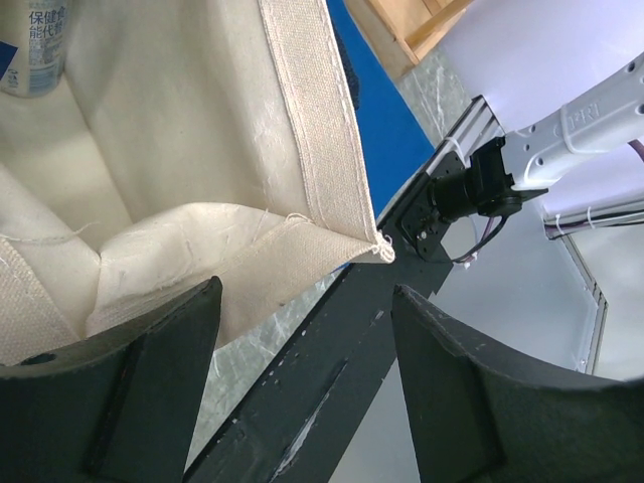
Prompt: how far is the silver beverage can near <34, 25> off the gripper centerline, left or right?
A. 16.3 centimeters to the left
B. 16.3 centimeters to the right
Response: A

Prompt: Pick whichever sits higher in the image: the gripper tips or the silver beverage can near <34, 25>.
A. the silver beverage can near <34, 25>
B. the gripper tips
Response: A

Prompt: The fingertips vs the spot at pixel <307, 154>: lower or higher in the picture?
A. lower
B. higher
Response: A

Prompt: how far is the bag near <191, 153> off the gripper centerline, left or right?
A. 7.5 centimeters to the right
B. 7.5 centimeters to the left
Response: B

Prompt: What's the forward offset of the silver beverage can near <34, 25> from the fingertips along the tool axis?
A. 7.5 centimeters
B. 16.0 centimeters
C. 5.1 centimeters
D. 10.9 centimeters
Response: B

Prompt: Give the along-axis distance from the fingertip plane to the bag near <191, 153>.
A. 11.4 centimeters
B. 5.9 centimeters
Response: A

